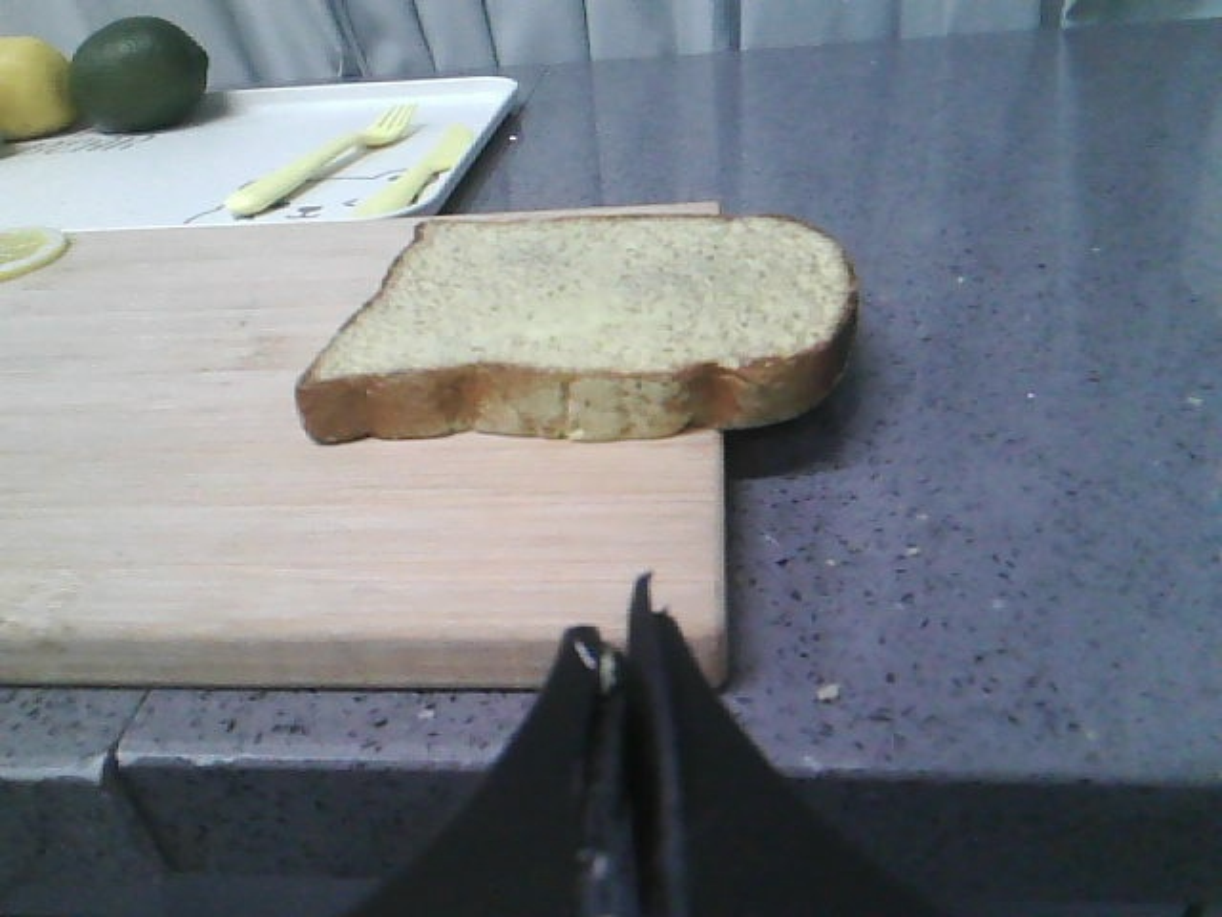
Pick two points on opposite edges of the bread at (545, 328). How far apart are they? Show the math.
Real size: about 13.9 cm
Edges: (340, 330), (853, 326)
Size in pixels = sqrt((853 - 340)^2 + (330 - 326)^2) = 513 px
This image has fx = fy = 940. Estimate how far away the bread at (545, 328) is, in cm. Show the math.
Depth = focal length * real size / size in pixels = 940 * 13.9 / 513 = 25.5 cm
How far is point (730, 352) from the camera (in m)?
0.23
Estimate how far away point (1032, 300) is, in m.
0.32
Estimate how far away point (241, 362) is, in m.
0.29
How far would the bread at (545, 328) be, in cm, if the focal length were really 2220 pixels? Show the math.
Depth = focal length * real size / size in pixels = 2220 * 13.9 / 513 = 60.2 cm
